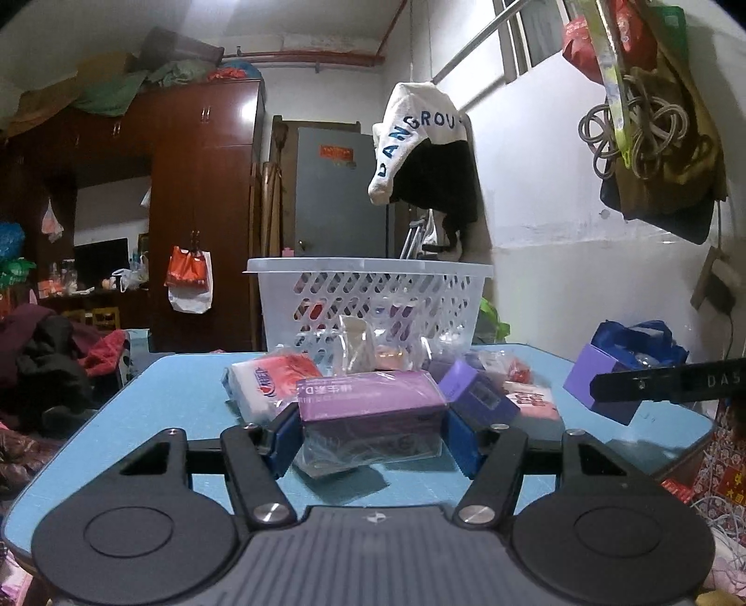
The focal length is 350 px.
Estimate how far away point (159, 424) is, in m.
0.237
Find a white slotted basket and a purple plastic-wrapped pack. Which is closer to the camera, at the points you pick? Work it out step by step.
White slotted basket: pixel (307, 293), depth: about 33.0 cm
Purple plastic-wrapped pack: pixel (366, 417), depth: about 12.9 cm
Compare the depths: 12.9 < 33.0
Closer: purple plastic-wrapped pack
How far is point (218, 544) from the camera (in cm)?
4.8
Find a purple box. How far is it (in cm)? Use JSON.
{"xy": [591, 362], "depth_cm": 20.6}
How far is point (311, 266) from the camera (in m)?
0.319
